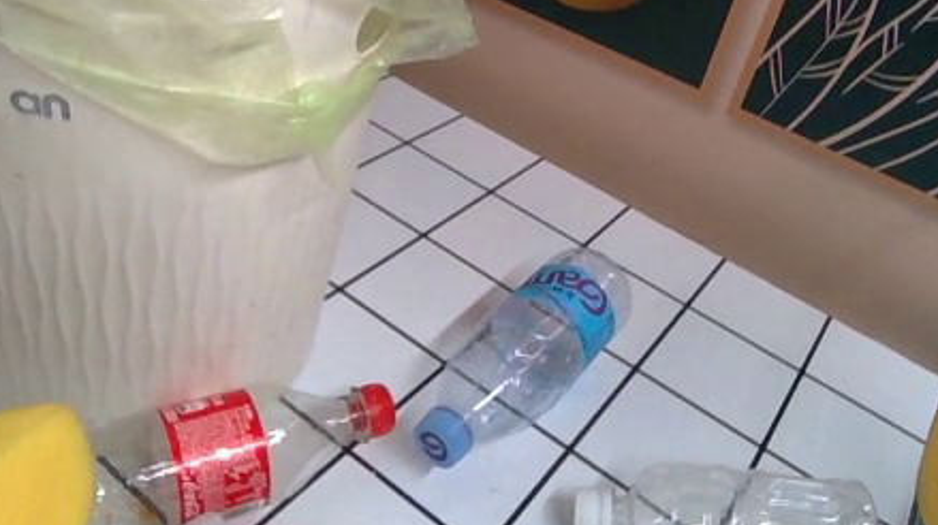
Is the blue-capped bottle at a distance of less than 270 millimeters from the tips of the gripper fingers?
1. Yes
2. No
2
